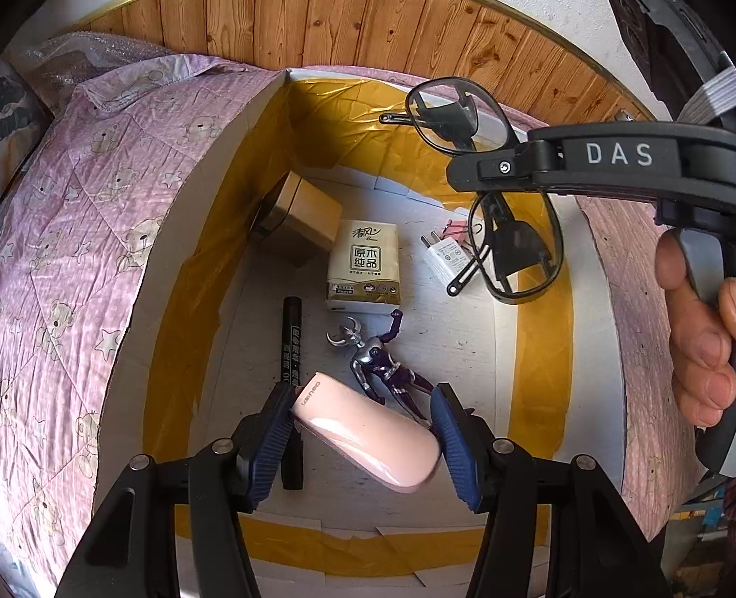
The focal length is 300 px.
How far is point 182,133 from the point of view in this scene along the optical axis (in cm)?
29.0

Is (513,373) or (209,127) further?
(209,127)

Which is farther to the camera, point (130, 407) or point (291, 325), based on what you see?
point (291, 325)

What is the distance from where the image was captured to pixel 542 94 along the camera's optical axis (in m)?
0.42

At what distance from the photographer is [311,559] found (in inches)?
3.84

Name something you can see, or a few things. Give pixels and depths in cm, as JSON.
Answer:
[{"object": "white charger", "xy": [445, 260], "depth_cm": 24.3}, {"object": "black marker", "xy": [290, 351], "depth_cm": 19.5}, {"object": "white cardboard box", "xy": [169, 284], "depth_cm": 11.3}, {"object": "smooth pink case", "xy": [368, 434], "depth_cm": 9.3}, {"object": "tissue pack", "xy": [365, 264], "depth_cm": 21.9}, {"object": "brown carton", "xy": [305, 216], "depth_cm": 19.5}]

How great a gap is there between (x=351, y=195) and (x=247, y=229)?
4.64 inches

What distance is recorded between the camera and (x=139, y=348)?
91mm

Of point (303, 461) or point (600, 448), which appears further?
point (303, 461)

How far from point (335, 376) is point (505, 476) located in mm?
155

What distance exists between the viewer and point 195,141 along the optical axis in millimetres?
288

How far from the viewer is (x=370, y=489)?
0.571 ft

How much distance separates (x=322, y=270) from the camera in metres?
0.24

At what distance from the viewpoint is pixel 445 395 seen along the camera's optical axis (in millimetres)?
104

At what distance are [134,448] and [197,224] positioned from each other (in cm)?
11.0

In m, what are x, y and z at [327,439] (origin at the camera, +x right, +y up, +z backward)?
(-0.014, -0.050, -0.097)

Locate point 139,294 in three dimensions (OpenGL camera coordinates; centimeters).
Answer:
(-8.5, 0.3, -8.7)

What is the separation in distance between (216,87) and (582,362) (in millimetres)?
571
